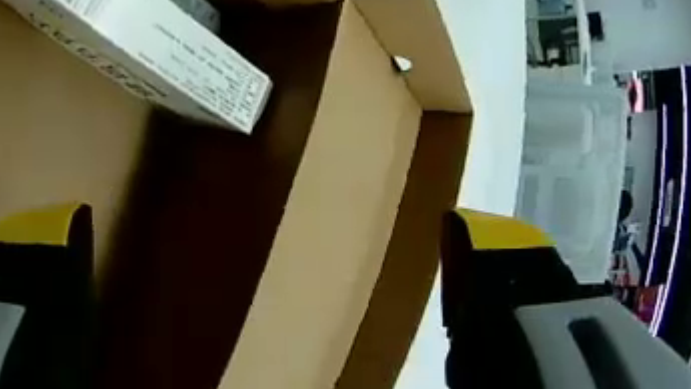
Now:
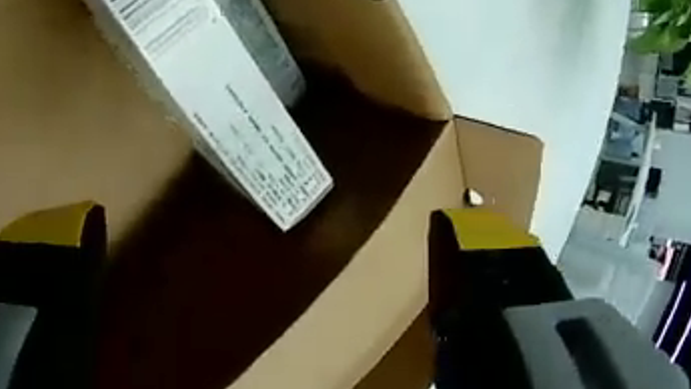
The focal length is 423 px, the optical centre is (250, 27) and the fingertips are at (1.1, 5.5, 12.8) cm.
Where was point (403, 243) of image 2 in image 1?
[350, 120]
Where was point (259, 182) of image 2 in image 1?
[211, 95]
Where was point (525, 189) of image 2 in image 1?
[439, 42]
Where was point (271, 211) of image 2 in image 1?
[230, 117]
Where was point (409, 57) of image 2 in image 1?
out of view
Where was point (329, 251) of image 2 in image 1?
[286, 155]
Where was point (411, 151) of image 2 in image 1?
[322, 34]
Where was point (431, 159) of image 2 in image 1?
[342, 36]
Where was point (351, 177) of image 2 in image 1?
[285, 77]
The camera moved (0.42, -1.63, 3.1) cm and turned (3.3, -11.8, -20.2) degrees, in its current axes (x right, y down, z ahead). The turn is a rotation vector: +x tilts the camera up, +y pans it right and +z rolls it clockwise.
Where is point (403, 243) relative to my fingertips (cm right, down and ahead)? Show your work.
In image 1: (350, 120)
Lens distortion: too large to triangulate
Depth by eye ~ 15.0 cm
Right of the camera ~ 6.3 cm
Down from the camera ~ 8.9 cm
From the fingertips = (right, down, depth) - fingertips = (6.3, 8.9, 15.0) - (1.1, 5.5, 12.8) = (5.2, 3.4, 2.2) cm
Between the fingers? no
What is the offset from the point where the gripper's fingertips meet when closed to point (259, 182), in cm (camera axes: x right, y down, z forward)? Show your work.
In image 1: (211, 95)
Lens distortion: too large to triangulate
Depth by eye ~ 13.6 cm
Right of the camera ~ 0.3 cm
Down from the camera ~ 5.2 cm
From the fingertips = (right, down, depth) - fingertips = (0.3, 5.2, 13.6) - (1.1, 5.5, 12.8) = (-0.8, -0.3, 0.8) cm
Between the fingers? maybe
